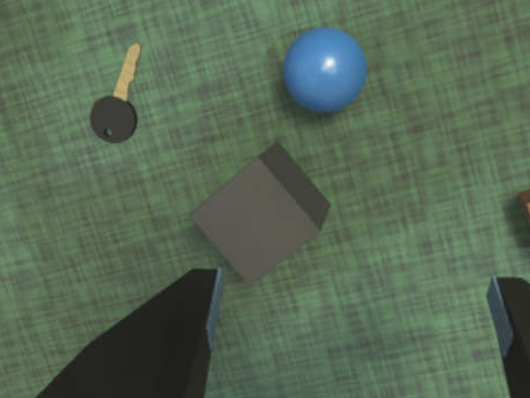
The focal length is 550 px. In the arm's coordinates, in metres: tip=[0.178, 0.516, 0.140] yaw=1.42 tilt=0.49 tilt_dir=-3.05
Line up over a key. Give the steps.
Key: at (118, 104)
Going straight down, the gripper lands at: (371, 177)
Error right in the picture ≈ -0.117 m
Error up in the picture ≈ 0.028 m
Picture right, in the arm's axes = (cos(yaw), sin(yaw)) = (cos(1.42), sin(1.42)) = (0.150, 0.989)
Picture up, in the arm's axes = (-sin(yaw), cos(yaw)) = (-0.989, 0.150)
Move = error right * picture right + error up * picture up = -0.117 * (0.150, 0.989) + 0.028 * (-0.989, 0.150) = (-0.045, -0.112) m
New position = tip + move = (0.178, 0.516) + (-0.045, -0.112) = (0.133, 0.404) m
Length of the move = sqrt((-0.045)^2 + (-0.112)^2) = 0.121 m
Lined up to begin with (within 0.02 m)? 0.121 >= 0.02, so no
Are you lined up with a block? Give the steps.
Block: at (263, 213)
Going straight down, the gripper lands at: (371, 177)
Error right in the picture ≈ -0.040 m
Error up in the picture ≈ -0.008 m
Picture right, in the arm's axes = (cos(yaw), sin(yaw)) = (cos(1.42), sin(1.42)) = (0.150, 0.989)
Picture up, in the arm's axes = (-sin(yaw), cos(yaw)) = (-0.989, 0.150)
Move = error right * picture right + error up * picture up = -0.040 * (0.150, 0.989) + (-0.008) * (-0.989, 0.150) = (0.002, -0.041) m
New position = tip + move = (0.178, 0.516) + (0.002, -0.041) = (0.180, 0.475) m
Length of the move = sqrt(0.002^2 + (-0.041)^2) = 0.041 m
Lined up (within 0.02 m)? 0.041 >= 0.02, so no
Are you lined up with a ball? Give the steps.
Ball: at (325, 69)
Going straight down, the gripper lands at: (371, 177)
Error right in the picture ≈ -0.017 m
Error up in the picture ≈ 0.048 m
Picture right, in the arm's axes = (cos(yaw), sin(yaw)) = (cos(1.42), sin(1.42)) = (0.150, 0.989)
Picture up, in the arm's axes = (-sin(yaw), cos(yaw)) = (-0.989, 0.150)
Move = error right * picture right + error up * picture up = -0.017 * (0.150, 0.989) + 0.048 * (-0.989, 0.150) = (-0.050, -0.010) m
New position = tip + move = (0.178, 0.516) + (-0.050, -0.010) = (0.128, 0.506) m
Length of the move = sqrt((-0.050)^2 + (-0.010)^2) = 0.051 m
Lined up (within 0.02 m)? 0.051 >= 0.02, so no
